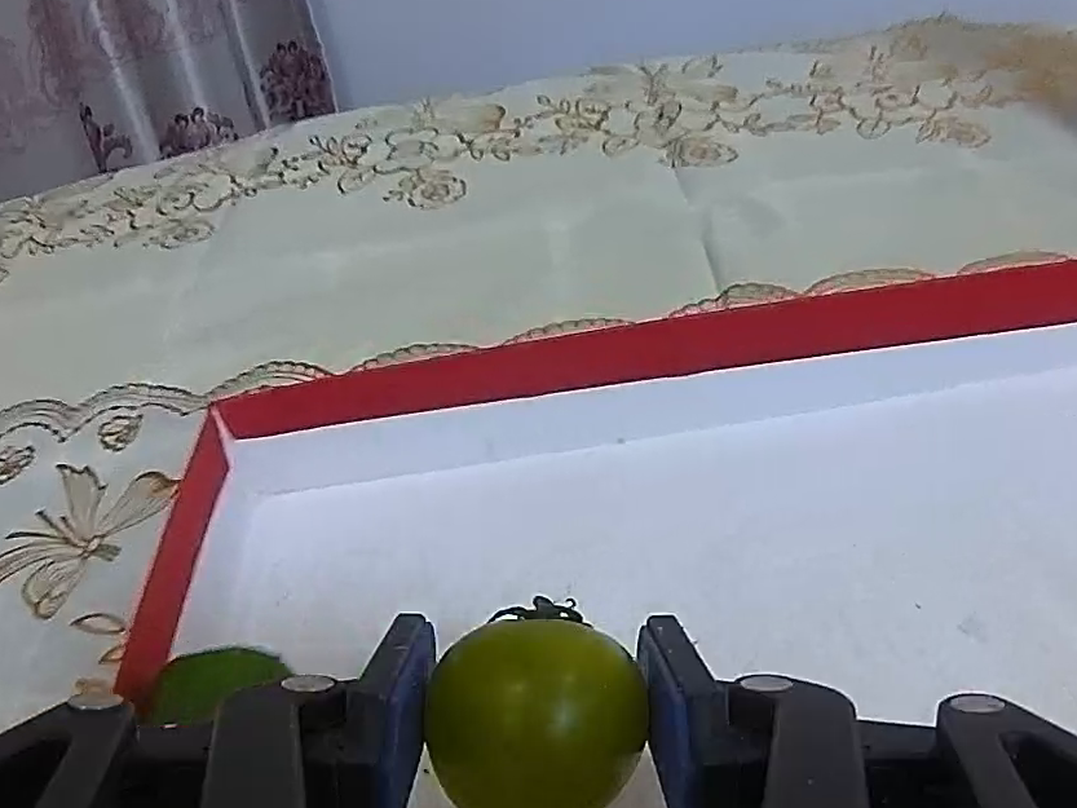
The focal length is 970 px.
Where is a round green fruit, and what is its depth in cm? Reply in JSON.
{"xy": [539, 716], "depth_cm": 12.3}
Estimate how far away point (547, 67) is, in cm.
114.6
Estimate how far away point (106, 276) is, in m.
0.410
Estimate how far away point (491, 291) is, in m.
0.346
